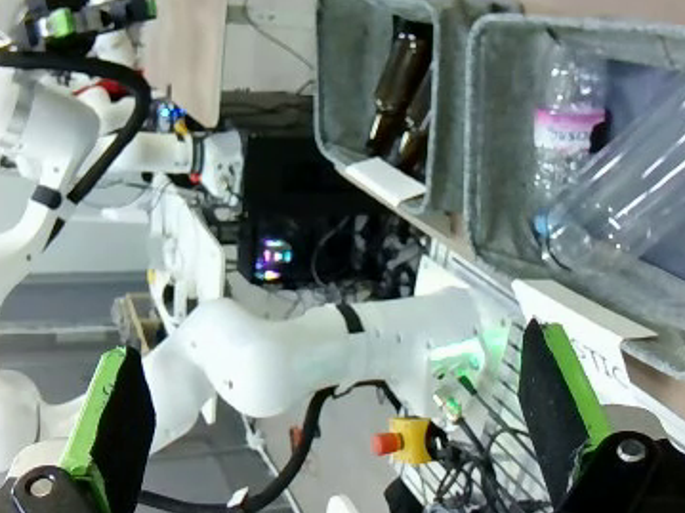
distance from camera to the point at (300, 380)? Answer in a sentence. From the look of it, the point at (300, 380) is 87.1 cm from the camera.
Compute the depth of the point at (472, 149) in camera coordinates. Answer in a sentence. Looking through the camera, the point at (472, 149) is about 61.1 cm away.
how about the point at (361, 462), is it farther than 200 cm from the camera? yes
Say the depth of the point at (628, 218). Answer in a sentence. Relative to the camera, the point at (628, 218) sits at a depth of 55.5 cm.
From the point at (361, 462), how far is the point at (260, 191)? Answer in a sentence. The point at (260, 191) lies at a distance from the point at (361, 462) of about 142.5 cm.
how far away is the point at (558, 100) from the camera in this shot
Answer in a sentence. The distance from the camera to the point at (558, 100) is 60.9 cm.
